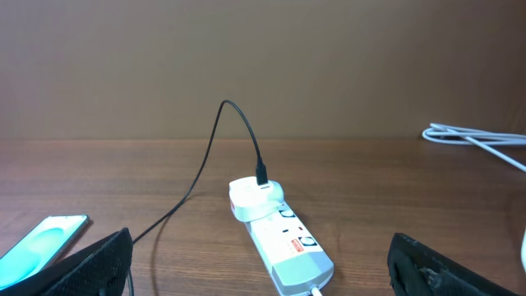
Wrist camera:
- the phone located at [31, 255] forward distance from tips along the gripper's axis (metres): 0.169
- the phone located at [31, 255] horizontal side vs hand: left
